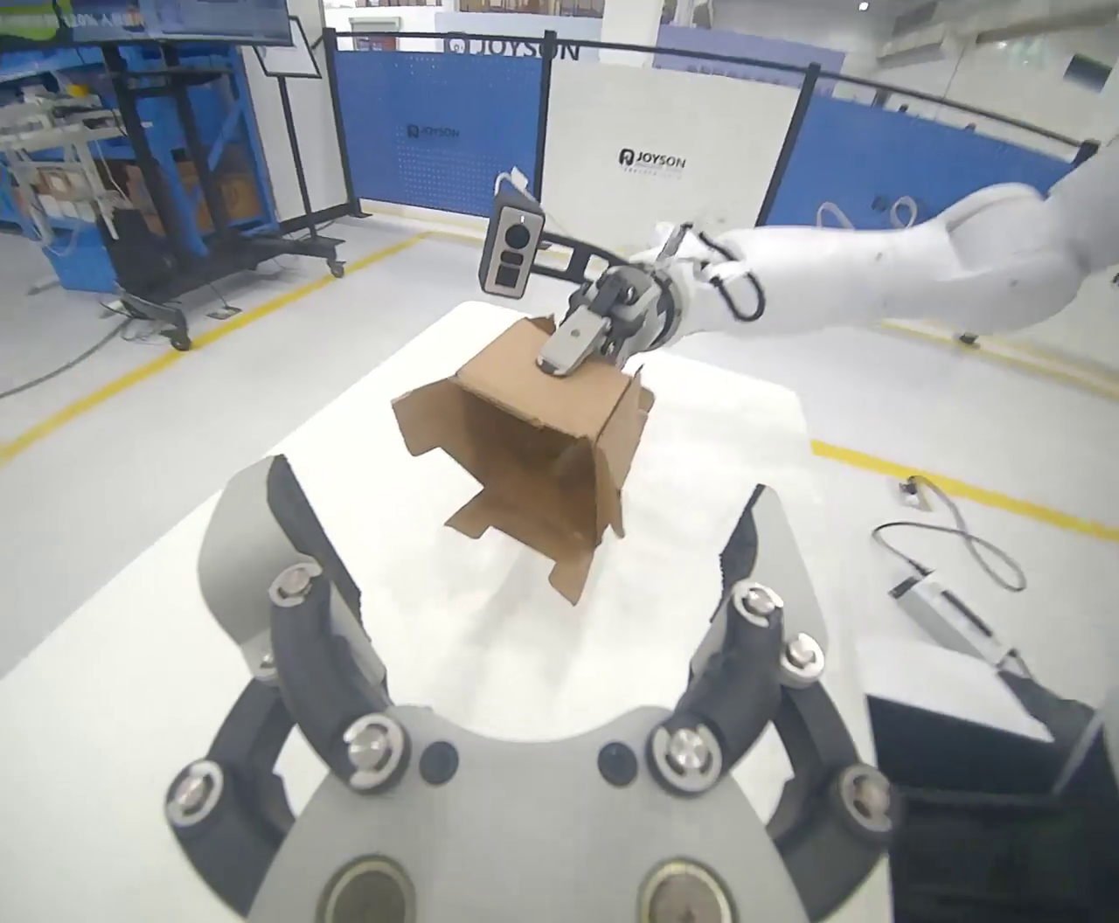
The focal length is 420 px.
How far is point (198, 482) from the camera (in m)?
1.148
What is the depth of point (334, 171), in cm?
295.1
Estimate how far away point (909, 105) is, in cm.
200.3
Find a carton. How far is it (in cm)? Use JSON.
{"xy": [549, 447], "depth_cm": 29.9}
